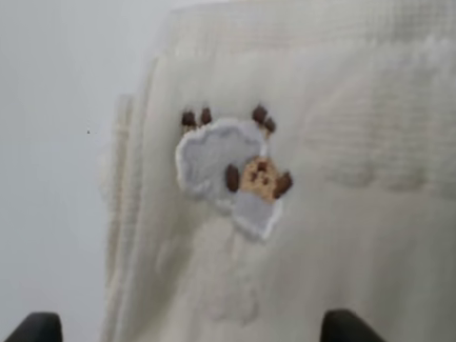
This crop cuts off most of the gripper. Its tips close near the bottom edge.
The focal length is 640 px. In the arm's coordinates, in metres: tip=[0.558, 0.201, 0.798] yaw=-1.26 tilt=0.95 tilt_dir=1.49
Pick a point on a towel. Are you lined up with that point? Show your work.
Towel: at (377, 76)
Where the gripper would land, going straight down: (294, 298)
Offset right in the picture ~ 0.018 m
Offset up in the picture ~ 0.048 m
Picture right, in the arm's axes = (cos(yaw), sin(yaw)) = (cos(-1.26), sin(-1.26)) = (0.306, -0.952)
Picture up, in the arm's axes = (-sin(yaw), cos(yaw)) = (0.952, 0.306)
Move = offset right * picture right + offset up * picture up = 0.018 * (0.306, -0.952) + 0.048 * (0.952, 0.306) = (0.051, -0.002) m
Goal = tip + move = (0.558, 0.201) + (0.051, -0.002) = (0.609, 0.199) m
Distance to move = sqrt(0.051**2 + (-0.002)**2) = 0.051 m
Lined up (within 0.02 m)? 0.051 >= 0.02, so no
